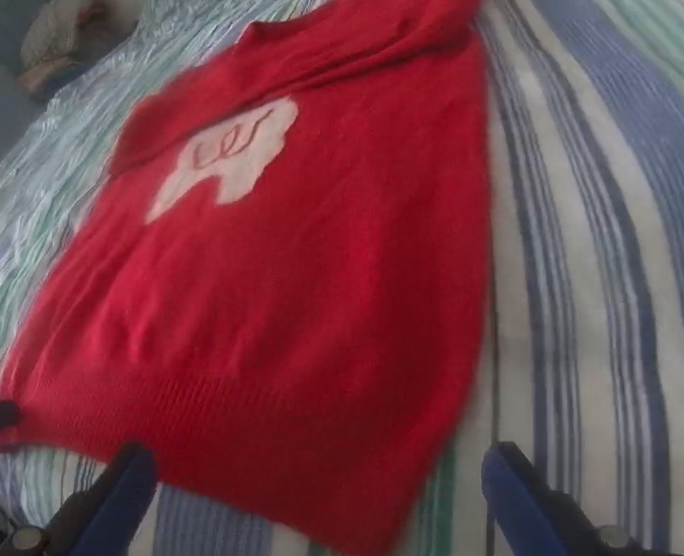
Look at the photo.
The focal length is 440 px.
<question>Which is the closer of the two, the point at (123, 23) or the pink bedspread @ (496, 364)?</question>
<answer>This image doesn't seem to have a pink bedspread in it.</answer>
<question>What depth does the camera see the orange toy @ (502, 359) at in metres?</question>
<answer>This image doesn't seem to have an orange toy in it.</answer>
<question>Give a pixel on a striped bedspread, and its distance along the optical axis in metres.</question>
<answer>(666, 207), 0.140 meters</answer>
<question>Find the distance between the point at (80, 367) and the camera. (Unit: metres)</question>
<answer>0.217 meters.</answer>
